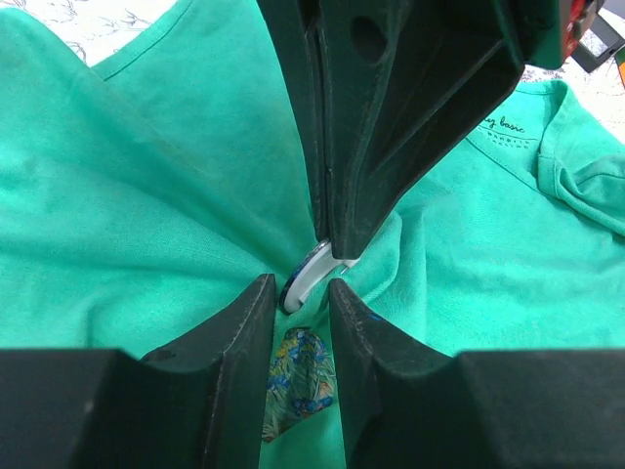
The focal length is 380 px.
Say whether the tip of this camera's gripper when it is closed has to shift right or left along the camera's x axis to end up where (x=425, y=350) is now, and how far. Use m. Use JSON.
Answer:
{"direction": "right", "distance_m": 0.026}

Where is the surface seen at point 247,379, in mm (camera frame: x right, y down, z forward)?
(-12, 31, 82)

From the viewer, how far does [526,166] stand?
249mm

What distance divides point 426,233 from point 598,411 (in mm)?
170

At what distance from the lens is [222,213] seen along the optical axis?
16.1 centimetres

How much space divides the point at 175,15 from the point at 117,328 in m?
0.173

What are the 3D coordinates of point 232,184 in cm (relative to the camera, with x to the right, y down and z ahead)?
(-3.3, -2.5, 17.8)

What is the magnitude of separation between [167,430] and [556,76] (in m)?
0.378

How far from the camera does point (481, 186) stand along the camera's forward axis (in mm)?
228

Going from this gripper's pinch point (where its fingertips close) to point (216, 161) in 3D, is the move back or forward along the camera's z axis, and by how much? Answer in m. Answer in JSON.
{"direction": "forward", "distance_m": 0.032}

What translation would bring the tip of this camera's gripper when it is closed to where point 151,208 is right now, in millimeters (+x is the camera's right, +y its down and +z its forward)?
(-60, -30, 5)

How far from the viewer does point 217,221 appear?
0.162 metres

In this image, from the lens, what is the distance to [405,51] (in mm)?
94

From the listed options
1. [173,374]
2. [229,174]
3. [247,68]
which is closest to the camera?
[173,374]

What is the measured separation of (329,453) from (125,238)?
11.1 cm

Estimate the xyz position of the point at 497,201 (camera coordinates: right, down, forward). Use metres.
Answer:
(0.115, -0.022, 0.227)

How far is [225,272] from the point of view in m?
0.153

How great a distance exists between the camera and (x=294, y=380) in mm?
147

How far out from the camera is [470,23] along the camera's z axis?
3.76 inches

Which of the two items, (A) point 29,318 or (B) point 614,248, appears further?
(B) point 614,248

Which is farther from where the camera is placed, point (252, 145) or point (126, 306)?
point (252, 145)

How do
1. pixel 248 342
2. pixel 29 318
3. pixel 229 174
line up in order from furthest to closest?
pixel 229 174
pixel 29 318
pixel 248 342

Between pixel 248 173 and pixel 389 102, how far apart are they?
97mm

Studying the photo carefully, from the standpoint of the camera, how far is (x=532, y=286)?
202 millimetres

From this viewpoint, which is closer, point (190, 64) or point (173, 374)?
point (173, 374)

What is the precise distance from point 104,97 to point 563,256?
0.839 feet

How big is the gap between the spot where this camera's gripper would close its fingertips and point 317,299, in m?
0.009
